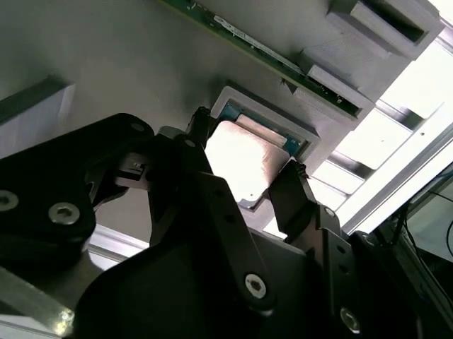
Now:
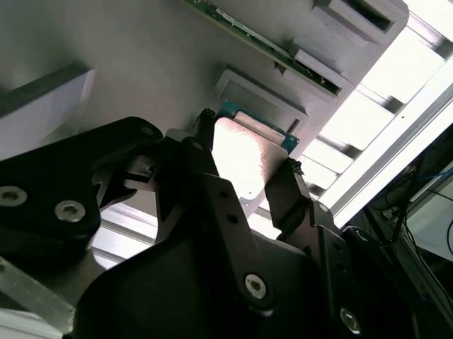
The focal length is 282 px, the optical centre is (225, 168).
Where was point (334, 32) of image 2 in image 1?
[351, 41]
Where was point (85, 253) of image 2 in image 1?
on the gripper
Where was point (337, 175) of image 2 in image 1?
[347, 196]
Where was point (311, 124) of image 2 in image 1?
[322, 145]
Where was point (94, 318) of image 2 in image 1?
on the gripper
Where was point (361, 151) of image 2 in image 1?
[374, 170]
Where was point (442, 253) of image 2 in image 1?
[442, 254]
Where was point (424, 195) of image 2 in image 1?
[424, 197]
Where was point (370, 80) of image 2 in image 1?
[389, 94]
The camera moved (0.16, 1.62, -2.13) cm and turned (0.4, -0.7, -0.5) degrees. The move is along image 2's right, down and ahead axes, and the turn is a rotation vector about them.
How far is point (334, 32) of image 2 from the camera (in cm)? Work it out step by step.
Match in image 1: (351, 41)
Lens distortion: small
Without the rotation = (351, 41) rotated by (-0.4, 0.7, 0.5) degrees = (356, 44)
Shift in x = 356 - 334 = 22 px
Pixels from centre = 356 - 225 = 131 px
Depth = (focal length · move right - pixels from centre · move ahead) / shift = (282 · 0.16 - 131 · (-2.13)) / 22 = (45.12 - (-279.03)) / 22 = 324.15 / 22 = 14.7 cm
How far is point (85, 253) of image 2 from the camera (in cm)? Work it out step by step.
Match in image 1: it moves with the camera, so can't triangulate
Estimated depth ≈ 6.6 cm
